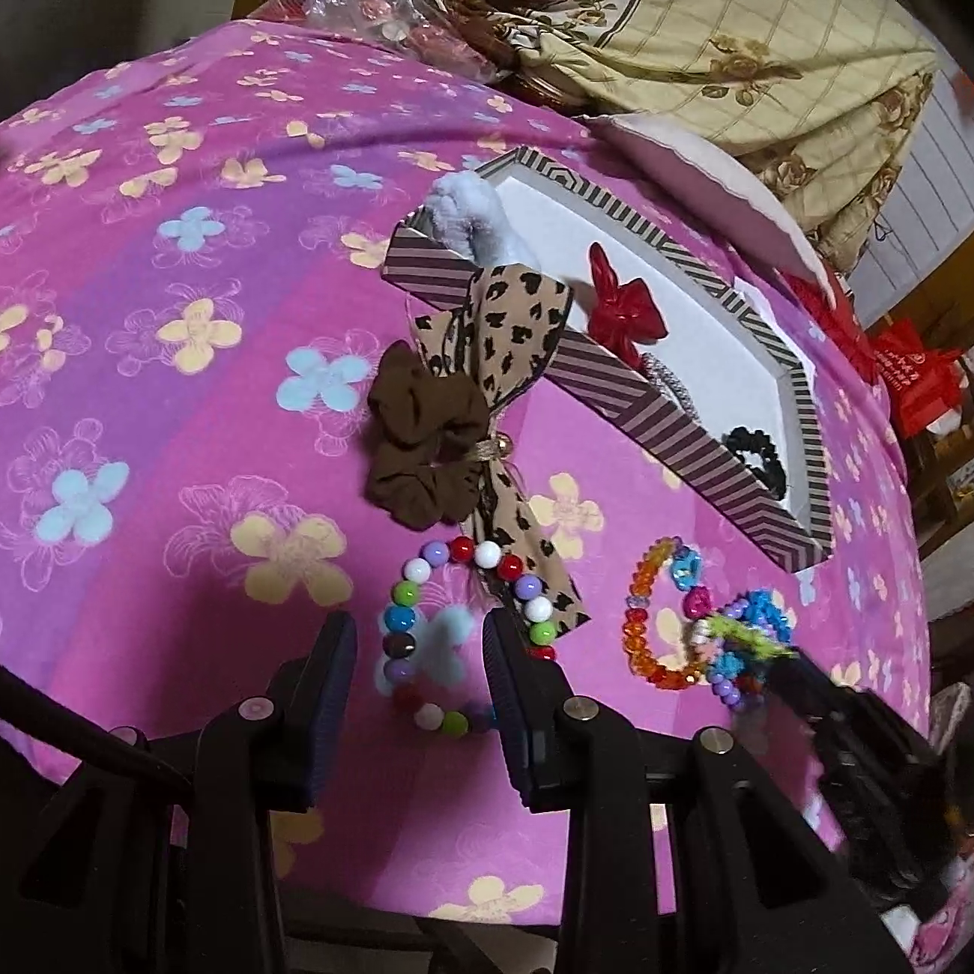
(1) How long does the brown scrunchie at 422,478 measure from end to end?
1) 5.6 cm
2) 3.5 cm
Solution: 1
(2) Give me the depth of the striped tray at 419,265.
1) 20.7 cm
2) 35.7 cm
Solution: 1
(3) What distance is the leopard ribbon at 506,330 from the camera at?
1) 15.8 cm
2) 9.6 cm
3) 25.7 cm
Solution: 1
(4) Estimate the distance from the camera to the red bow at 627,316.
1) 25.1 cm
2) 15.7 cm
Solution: 1
